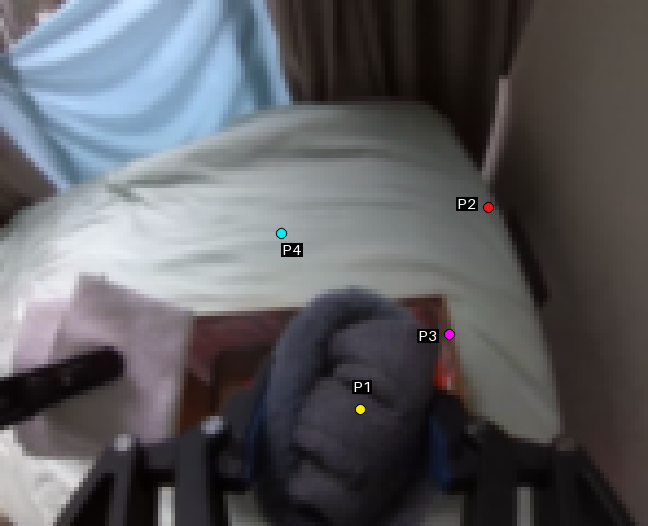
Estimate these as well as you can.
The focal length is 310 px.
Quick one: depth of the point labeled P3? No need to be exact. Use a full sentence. The estimated depth of the point labeled P3 from the camera is 273 mm.
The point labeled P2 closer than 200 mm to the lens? No
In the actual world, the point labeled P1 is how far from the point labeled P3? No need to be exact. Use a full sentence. The distance from the point labeled P1 to the point labeled P3 is 223 mm.
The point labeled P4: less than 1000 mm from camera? Yes
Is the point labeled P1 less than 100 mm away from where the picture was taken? Yes
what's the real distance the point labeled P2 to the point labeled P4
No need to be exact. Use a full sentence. The direct distance between the point labeled P2 and the point labeled P4 works out to 349 mm.
